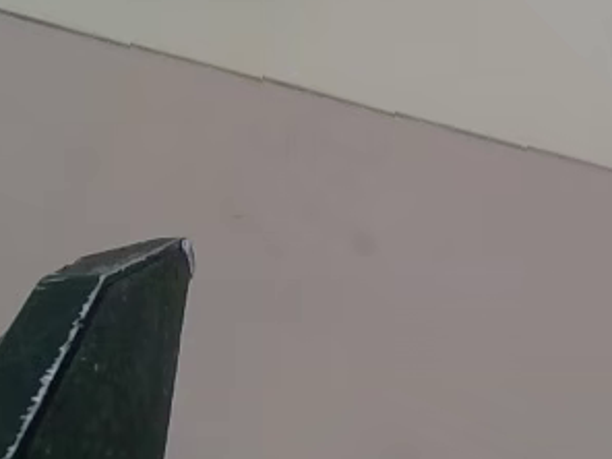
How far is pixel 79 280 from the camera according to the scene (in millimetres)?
77

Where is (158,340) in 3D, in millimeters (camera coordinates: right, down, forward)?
(-16, 12, 89)

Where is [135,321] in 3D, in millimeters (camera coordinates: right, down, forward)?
(-16, 9, 81)

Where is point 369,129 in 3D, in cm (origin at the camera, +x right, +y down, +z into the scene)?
(2.4, -3.7, 30.0)

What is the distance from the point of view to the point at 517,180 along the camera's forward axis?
0.30m

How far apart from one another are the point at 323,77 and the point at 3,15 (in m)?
0.11

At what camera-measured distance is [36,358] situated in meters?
0.07

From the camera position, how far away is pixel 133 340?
0.265ft

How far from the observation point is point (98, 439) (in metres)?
0.07

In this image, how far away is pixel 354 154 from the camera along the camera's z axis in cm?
28.7

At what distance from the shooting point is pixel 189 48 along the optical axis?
0.992 feet

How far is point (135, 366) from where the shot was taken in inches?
3.16

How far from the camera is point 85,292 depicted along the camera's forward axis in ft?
0.24
